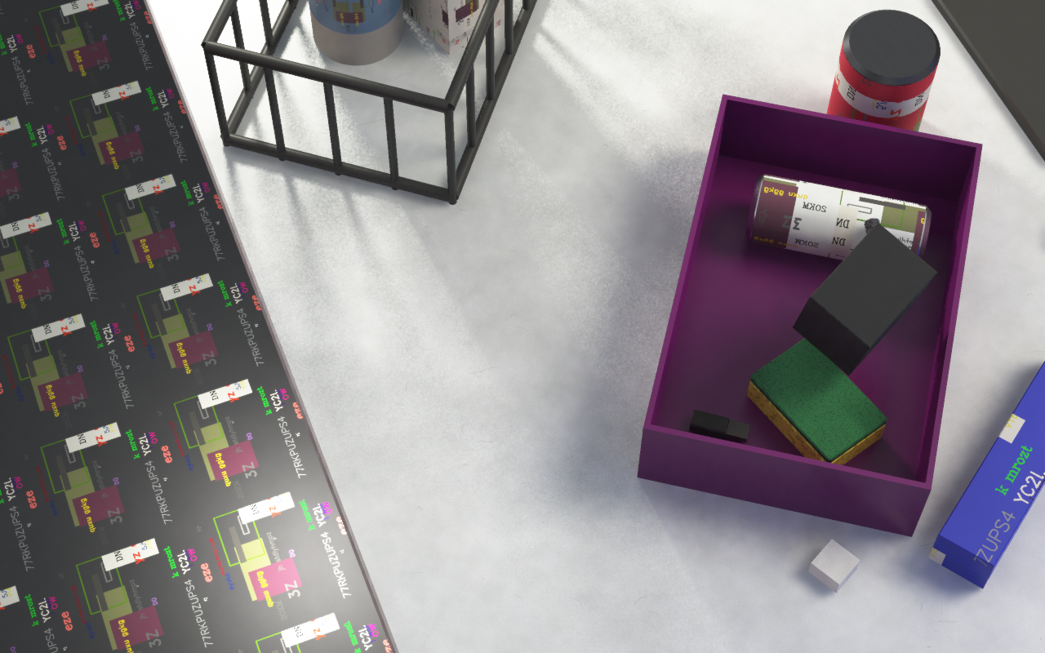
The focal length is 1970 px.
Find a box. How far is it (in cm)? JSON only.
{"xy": [863, 299], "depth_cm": 134.9}
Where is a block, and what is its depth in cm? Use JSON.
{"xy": [833, 566], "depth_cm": 137.5}
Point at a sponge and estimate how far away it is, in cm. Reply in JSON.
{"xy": [815, 405], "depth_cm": 142.2}
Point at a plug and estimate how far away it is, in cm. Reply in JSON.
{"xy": [718, 426], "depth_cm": 143.1}
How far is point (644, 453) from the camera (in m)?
1.39
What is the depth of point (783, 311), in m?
1.50
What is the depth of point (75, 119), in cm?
264.6
